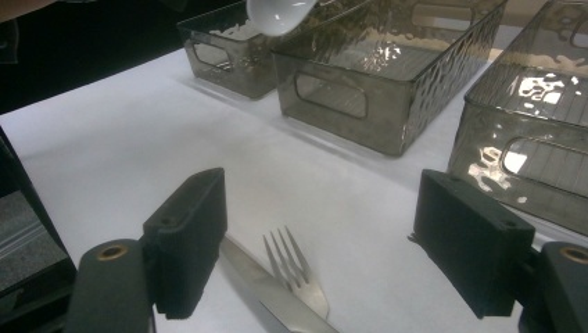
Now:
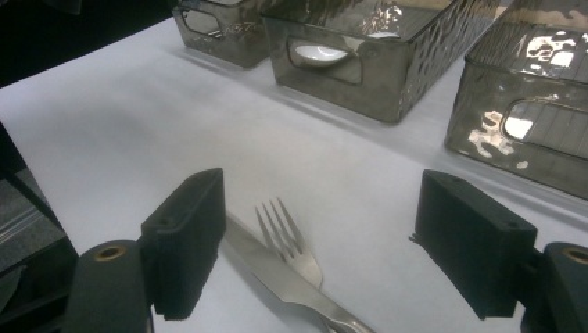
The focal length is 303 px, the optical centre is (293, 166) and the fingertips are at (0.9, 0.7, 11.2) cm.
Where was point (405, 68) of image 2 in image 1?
[408, 105]
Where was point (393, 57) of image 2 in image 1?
[396, 94]
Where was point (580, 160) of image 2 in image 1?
[577, 196]
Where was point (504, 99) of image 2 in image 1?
[502, 136]
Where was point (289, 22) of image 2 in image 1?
[297, 59]
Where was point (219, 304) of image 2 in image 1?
out of view
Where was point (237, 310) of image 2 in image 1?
out of view
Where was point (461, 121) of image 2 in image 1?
[461, 156]
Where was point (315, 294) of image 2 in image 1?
[321, 325]
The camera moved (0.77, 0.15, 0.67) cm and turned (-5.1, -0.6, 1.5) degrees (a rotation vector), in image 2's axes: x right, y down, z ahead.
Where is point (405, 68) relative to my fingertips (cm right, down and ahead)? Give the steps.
Same point in image 1: (408, 105)
Lens distortion: small
With the camera's turn undone = (408, 105) rotated by (5.1, 0.6, -1.5) degrees = (412, 73)
Shift in x = 412 - 405 = 7 px, too small to triangulate
Depth by eye ≈ 22.7 cm
Right of the camera = (x - centre x) · depth / focal length = (405 - 293) · 22.7 / 303 = 8.4 cm
Down from the camera = (y - centre y) · depth / focal length = (68 - 166) · 22.7 / 303 = -7.3 cm
Offset = (right, down, depth) - fingertips = (8.4, -7.3, 22.7) - (0.9, 0.7, 11.2) = (7.5, -8.0, 11.5) cm
If I closed now, would that point be between the fingertips? no
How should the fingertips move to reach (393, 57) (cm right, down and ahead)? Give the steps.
Same point in image 1: (396, 94)
Lens distortion: small
With the camera's turn undone = (396, 94) rotated by (5.1, 0.6, -1.5) degrees = (400, 62)
Shift in x = 400 - 393 = 7 px, too small to triangulate
Depth by eye ≈ 22.2 cm
Right of the camera = (x - centre x) · depth / focal length = (393 - 293) · 22.2 / 303 = 7.3 cm
Down from the camera = (y - centre y) · depth / focal length = (57 - 166) · 22.2 / 303 = -8.0 cm
Offset = (right, down, depth) - fingertips = (7.3, -8.0, 22.2) - (0.9, 0.7, 11.2) = (6.4, -8.7, 11.0) cm
If I closed now, would that point be between the fingertips? no
